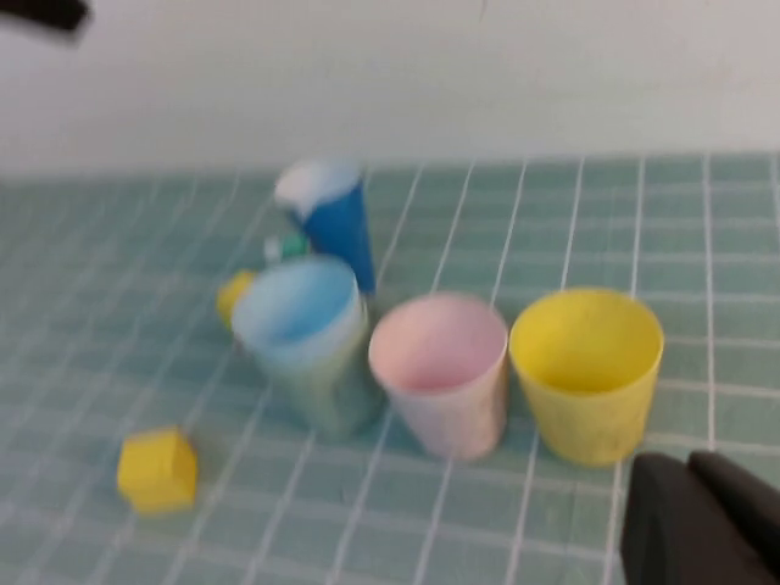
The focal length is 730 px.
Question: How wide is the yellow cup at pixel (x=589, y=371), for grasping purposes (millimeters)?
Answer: 71 millimeters

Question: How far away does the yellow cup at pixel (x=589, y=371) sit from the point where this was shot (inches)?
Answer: 17.1 inches

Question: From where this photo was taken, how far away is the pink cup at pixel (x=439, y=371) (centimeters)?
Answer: 45.1 centimeters

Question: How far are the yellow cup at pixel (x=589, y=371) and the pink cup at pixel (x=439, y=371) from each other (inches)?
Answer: 3.5 inches

